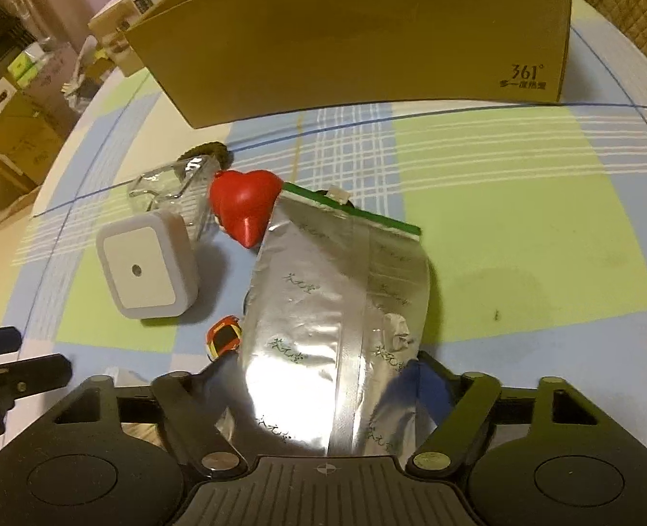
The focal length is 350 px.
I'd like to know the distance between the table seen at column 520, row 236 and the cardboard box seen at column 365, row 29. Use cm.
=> ~16.4 centimetres
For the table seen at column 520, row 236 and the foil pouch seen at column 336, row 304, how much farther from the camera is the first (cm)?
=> ~4.8 centimetres
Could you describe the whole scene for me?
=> A black gripper reaches in from the bottom of the view around a silver foil pouch on a table covered with a blue, green and white checked cloth. Near the pouch are a shiny red heart-shaped object, a white rounded-square device, some clear plastic and a small red and yellow item. A brown cardboard box marked 361° sits at the back, with more boxes and clutter off to the left.
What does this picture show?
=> It shows a black robotic gripper at a silver foil pouch on a table with a checked cloth, surrounded by a few small objects and a cardboard box.
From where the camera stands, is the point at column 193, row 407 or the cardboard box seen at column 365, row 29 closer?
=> The point at column 193, row 407
